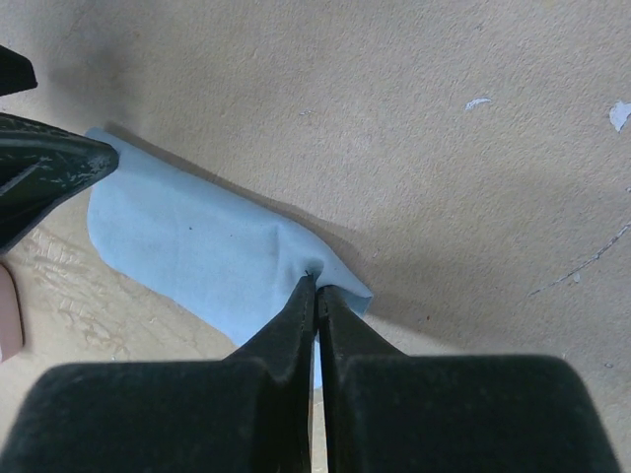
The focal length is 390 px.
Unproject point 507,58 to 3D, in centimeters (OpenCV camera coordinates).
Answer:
(5.2, -5.2, 10.8)

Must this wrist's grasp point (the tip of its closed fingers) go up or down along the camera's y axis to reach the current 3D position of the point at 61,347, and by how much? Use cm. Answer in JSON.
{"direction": "down", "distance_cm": 4.9}

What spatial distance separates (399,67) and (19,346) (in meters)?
0.28

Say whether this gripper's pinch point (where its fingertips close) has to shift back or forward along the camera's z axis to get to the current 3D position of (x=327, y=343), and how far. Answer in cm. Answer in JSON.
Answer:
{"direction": "back", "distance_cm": 5.9}

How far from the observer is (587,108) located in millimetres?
105

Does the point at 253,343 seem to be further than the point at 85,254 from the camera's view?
No

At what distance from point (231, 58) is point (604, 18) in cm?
11.2

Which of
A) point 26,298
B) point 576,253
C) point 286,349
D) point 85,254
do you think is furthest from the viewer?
point 26,298

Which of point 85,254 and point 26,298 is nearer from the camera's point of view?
point 85,254

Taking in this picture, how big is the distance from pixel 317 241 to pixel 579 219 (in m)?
0.08

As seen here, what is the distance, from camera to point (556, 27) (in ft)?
0.33

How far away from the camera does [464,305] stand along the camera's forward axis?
0.443 ft

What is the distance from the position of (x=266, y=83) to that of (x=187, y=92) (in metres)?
0.04

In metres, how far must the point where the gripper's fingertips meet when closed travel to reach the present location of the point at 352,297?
0.01

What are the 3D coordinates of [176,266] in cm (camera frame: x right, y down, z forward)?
(-6.6, 1.1, 17.5)

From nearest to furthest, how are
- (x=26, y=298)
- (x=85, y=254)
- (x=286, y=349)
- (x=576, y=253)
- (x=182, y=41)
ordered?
(x=286, y=349), (x=576, y=253), (x=182, y=41), (x=85, y=254), (x=26, y=298)

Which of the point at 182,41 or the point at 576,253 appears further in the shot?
the point at 182,41

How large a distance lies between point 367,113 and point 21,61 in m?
0.14

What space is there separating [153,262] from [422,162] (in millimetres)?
128

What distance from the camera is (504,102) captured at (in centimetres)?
11.2

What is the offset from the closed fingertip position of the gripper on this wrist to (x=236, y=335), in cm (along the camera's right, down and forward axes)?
(-3.8, 2.7, 2.6)

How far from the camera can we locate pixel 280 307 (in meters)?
0.16

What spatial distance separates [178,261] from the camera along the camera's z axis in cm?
17.3

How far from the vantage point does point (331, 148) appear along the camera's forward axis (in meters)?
0.13

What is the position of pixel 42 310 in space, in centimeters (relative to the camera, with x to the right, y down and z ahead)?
(-16.8, 4.2, 23.0)

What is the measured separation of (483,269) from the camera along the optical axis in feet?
0.42

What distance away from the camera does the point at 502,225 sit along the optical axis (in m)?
0.12
